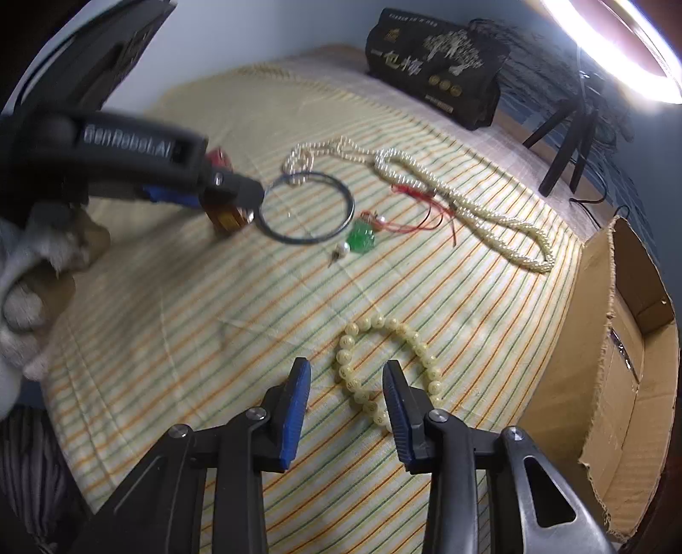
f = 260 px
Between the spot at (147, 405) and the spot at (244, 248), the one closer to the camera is the spot at (147, 405).
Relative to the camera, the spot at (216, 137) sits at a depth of 0.217 metres.
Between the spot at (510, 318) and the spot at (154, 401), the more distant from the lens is the spot at (510, 318).
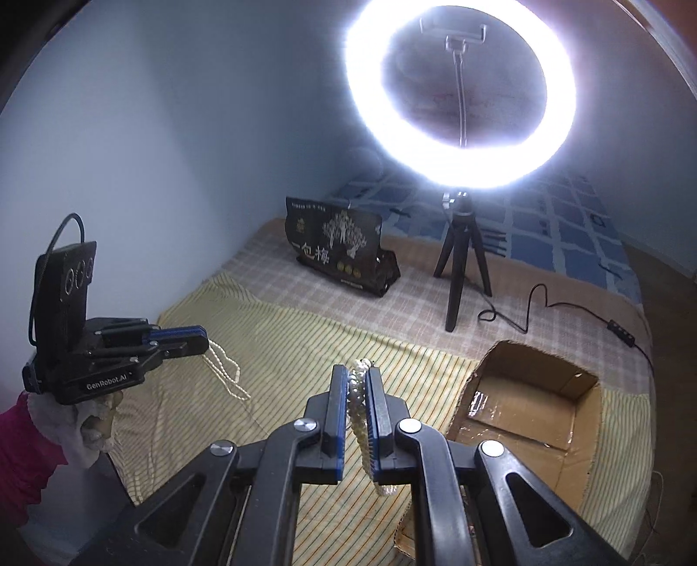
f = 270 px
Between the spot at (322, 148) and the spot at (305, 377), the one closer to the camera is the spot at (305, 377).
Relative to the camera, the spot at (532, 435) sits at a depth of 0.231 metres.
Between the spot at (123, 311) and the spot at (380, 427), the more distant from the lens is the spot at (123, 311).
